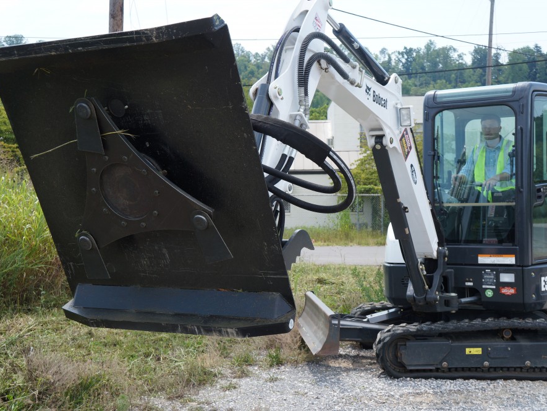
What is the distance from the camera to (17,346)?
4.83 metres

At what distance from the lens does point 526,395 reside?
4.93 m

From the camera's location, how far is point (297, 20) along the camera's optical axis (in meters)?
4.01

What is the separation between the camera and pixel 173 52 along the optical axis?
8.35 feet

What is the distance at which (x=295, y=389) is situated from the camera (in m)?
4.99

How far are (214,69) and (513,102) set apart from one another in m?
3.85

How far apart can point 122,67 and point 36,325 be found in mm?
4440

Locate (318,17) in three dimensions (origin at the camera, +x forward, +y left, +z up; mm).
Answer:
(4120, -298, 1260)

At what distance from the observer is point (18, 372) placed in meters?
4.28

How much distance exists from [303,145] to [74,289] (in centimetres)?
143

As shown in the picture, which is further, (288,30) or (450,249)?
(450,249)

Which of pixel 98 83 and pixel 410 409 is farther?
pixel 410 409

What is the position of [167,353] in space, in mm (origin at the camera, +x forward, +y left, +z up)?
(5660, 967, -1355)

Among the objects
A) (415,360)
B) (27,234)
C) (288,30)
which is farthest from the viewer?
(27,234)

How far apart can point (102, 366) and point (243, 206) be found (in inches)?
108

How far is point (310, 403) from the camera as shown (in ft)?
15.2

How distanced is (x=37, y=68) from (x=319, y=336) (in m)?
3.81

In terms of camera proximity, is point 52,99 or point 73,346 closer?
point 52,99

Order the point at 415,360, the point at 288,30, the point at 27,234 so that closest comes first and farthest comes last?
the point at 288,30 → the point at 415,360 → the point at 27,234

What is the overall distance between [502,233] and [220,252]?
12.2 ft

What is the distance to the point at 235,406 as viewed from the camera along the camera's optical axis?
176 inches

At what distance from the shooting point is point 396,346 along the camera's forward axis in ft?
18.0

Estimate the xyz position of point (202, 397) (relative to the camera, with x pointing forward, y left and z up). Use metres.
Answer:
(4.67, 0.54, -1.44)
